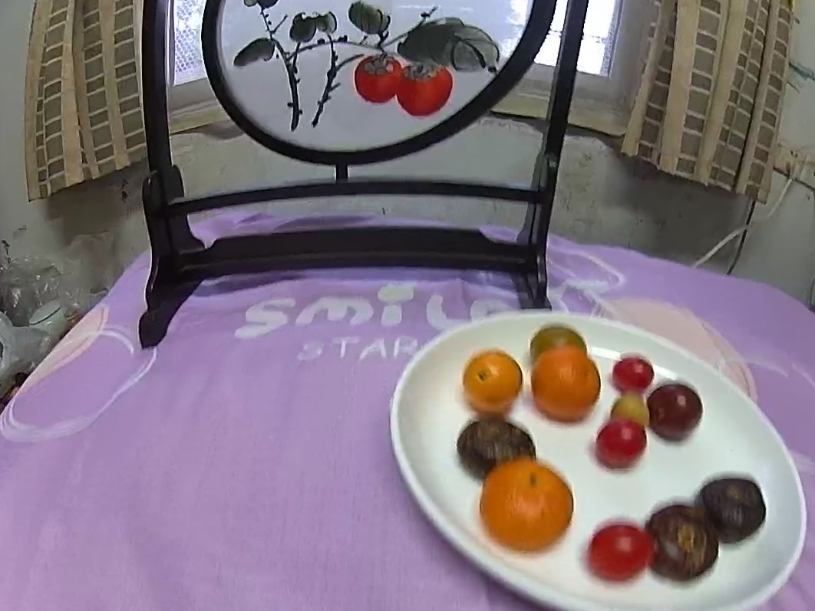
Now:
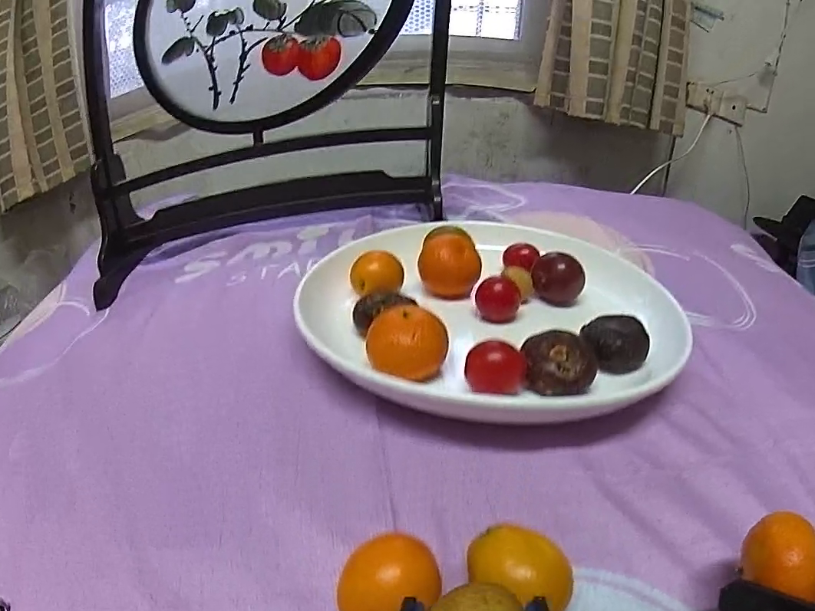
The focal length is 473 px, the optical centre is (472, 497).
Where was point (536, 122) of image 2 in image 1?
[619, 168]
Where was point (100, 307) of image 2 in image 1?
[146, 345]
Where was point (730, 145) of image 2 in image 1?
[808, 212]
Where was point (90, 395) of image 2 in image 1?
[135, 484]
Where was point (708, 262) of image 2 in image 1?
[804, 378]
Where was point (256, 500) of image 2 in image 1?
out of view
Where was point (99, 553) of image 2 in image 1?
out of view
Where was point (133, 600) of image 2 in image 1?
out of view
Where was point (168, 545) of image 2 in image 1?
out of view
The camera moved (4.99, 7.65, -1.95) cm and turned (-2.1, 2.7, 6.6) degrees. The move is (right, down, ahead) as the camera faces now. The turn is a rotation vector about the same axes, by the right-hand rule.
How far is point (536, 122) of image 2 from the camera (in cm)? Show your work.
In image 1: (619, 168)
Lens distortion: too large to triangulate
Depth ≈ 80.9 cm
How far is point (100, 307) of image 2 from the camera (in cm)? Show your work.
In image 1: (146, 345)
Lens distortion: too large to triangulate
Depth ≈ 32.4 cm
